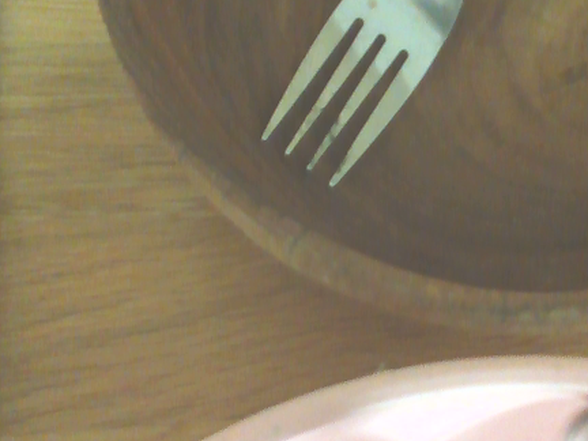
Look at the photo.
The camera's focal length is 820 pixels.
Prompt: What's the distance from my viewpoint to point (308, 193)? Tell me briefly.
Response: From the viewpoint of this photo, point (308, 193) is 19.2cm away.

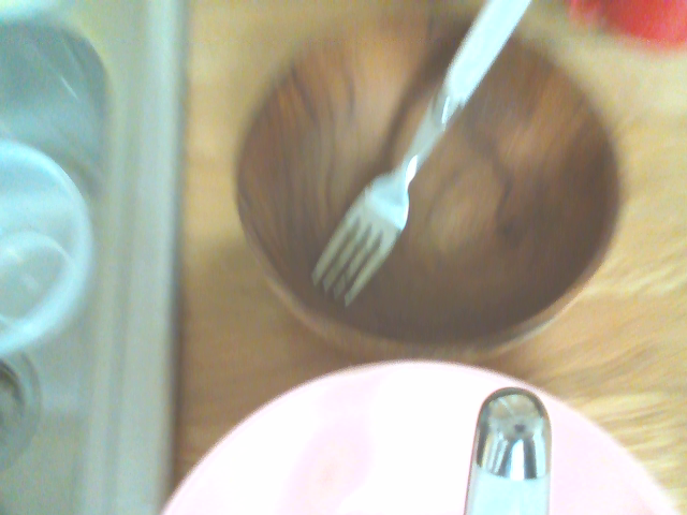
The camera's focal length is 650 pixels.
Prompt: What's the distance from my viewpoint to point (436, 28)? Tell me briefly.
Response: From the viewpoint of this photo, point (436, 28) is 34.3cm away.

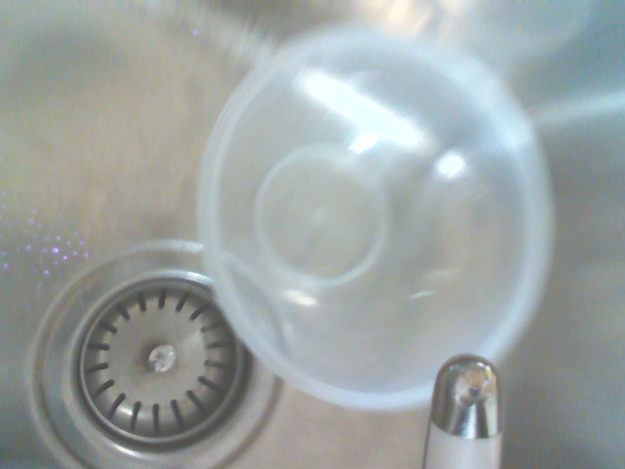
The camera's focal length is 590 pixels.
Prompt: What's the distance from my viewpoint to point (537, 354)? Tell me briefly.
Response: From the viewpoint of this photo, point (537, 354) is 26.0cm away.

